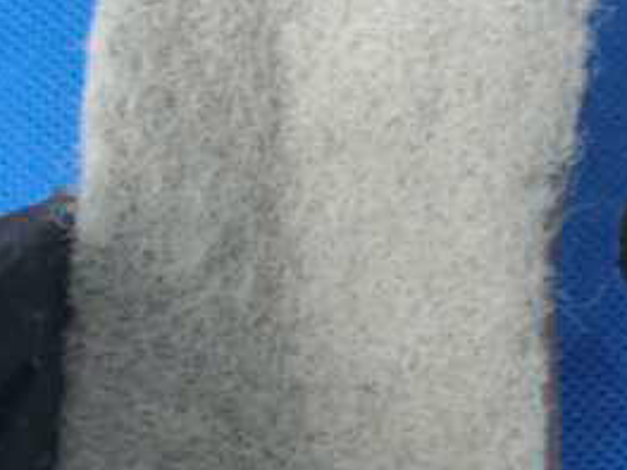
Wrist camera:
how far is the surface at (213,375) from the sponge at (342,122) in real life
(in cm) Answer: ~2.8 centimetres
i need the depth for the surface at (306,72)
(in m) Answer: ~0.165 metres
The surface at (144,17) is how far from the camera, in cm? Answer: ~16.3 centimetres
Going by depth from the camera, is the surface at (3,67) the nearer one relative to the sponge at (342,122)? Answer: no
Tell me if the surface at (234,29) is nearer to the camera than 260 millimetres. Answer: yes
